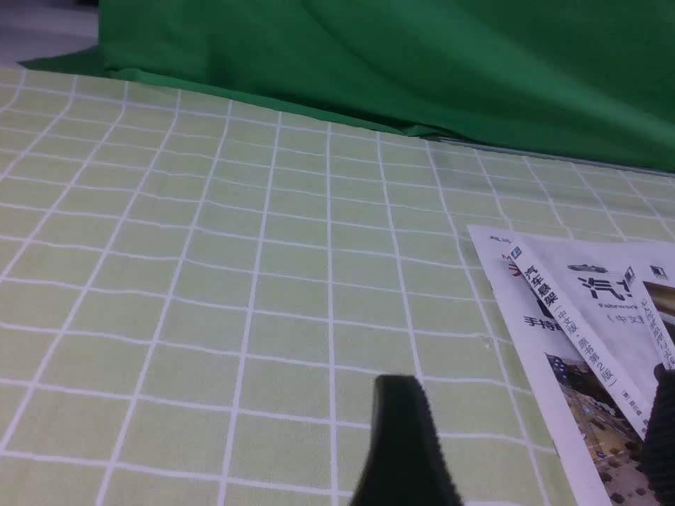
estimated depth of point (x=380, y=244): 0.46 m.
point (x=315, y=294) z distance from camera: 0.40 m.
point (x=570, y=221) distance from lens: 0.53 m.
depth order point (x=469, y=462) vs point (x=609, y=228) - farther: Point (x=609, y=228).
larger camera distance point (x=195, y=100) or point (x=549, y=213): Point (x=195, y=100).
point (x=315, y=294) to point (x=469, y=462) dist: 0.14 m.
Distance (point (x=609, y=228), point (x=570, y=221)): 0.03 m.
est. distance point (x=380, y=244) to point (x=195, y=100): 0.28 m.
